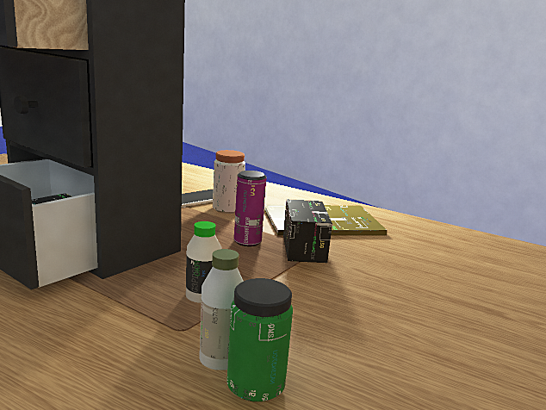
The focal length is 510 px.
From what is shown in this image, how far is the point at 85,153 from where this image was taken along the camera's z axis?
2.372 ft

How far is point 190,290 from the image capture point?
734 mm

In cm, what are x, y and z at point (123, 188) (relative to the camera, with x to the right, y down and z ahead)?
(-22.5, -2.5, 76.8)

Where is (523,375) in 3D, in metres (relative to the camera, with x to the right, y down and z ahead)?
(0.312, 0.213, 0.628)

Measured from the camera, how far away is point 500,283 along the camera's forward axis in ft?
2.883

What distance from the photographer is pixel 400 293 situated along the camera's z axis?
81.6 centimetres

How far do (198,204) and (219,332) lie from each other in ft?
1.966

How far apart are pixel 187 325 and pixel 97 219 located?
0.215 m

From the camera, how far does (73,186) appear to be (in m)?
0.888

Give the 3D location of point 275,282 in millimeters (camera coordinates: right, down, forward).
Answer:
(2, 85, 553)

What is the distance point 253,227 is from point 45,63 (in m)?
0.426

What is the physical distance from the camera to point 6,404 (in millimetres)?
516

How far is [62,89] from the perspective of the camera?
71.8 centimetres

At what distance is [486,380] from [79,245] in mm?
585

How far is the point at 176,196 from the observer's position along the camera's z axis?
2.818 ft

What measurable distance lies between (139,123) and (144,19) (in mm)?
146

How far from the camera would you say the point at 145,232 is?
32.46 inches
